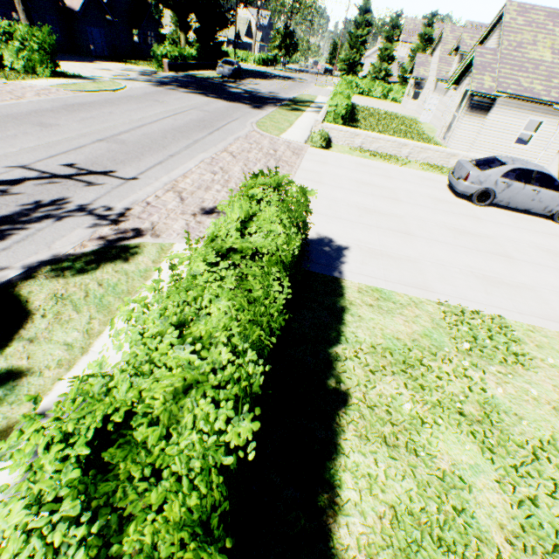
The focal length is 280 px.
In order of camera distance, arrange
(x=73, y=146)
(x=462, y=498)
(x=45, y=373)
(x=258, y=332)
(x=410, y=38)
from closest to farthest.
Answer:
(x=258, y=332)
(x=462, y=498)
(x=45, y=373)
(x=73, y=146)
(x=410, y=38)

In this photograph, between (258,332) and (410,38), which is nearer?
(258,332)

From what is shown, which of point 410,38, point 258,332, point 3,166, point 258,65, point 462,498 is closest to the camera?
point 258,332

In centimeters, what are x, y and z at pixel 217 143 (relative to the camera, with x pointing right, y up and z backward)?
(-263, 572, -1177)

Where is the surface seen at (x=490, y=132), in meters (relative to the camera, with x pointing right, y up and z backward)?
(13.22, 9.22, -17.52)

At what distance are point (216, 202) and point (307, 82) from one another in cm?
4569

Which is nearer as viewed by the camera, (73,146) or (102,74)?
(73,146)

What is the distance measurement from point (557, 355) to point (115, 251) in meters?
8.37

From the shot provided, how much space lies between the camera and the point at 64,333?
381 cm

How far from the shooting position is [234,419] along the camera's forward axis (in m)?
1.73

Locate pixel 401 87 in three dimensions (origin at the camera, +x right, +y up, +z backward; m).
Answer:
(16.91, 26.60, -38.78)

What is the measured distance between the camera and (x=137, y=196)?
284 inches

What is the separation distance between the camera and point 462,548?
9.08 ft

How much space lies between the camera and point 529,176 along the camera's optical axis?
391 inches

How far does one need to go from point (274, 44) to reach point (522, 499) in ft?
217

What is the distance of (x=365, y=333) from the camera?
15.7 feet

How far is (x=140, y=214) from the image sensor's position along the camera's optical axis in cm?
654

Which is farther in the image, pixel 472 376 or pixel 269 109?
pixel 269 109

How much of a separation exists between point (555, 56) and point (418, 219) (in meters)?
18.1

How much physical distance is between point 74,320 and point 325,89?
4422 centimetres

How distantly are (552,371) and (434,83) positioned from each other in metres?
34.8

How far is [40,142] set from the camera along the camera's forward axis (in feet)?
29.6

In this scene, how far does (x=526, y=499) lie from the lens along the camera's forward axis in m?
3.20
